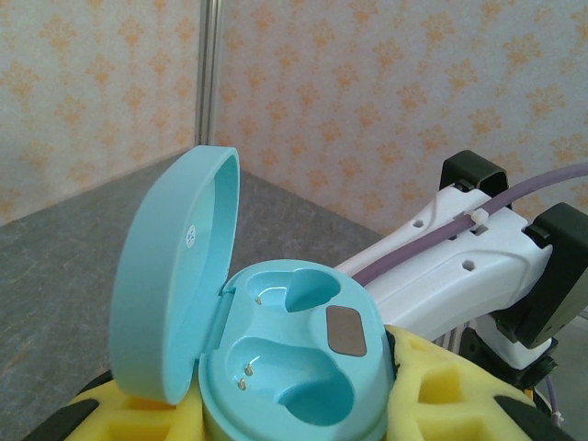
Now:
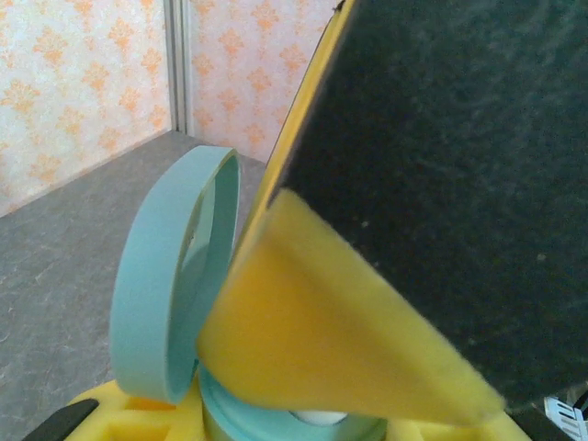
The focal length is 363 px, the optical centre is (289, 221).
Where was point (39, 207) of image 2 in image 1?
[72, 205]
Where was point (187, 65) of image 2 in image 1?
[214, 92]
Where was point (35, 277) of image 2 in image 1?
[62, 264]
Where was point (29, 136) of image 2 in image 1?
[72, 143]
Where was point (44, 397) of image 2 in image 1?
[62, 364]
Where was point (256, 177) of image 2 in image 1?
[266, 197]
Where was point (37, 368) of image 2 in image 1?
[58, 340]
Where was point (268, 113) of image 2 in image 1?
[283, 140]
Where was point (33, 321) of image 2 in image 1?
[58, 300]
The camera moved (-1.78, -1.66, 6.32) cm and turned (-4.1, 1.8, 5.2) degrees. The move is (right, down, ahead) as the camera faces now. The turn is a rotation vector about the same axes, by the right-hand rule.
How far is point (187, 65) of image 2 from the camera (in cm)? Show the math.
Same point in image 1: (214, 92)
Lens distortion: small
Corrected for the turn = (214, 92) rotated by (4.1, -1.8, -5.2) degrees = (187, 69)
Shift in y = 69 - 65 = 4 px, too small to triangulate
Estimated depth ≈ 80.6 cm
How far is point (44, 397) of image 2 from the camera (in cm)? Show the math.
Same point in image 1: (62, 364)
Lens distortion: small
Corrected for the turn = (62, 364) rotated by (4.1, -1.8, -5.2) degrees = (65, 357)
Shift in y = 357 - 397 = -40 px
Pixels from centre = 357 - 221 = 136 px
Depth = (focal length × move down - pixels from centre × move ahead) / shift = (363 × (-1.66) - 136 × 6.32) / (-40) = (-602.58 - 859.52) / (-40) = -1462.1 / (-40) = 36.6 cm
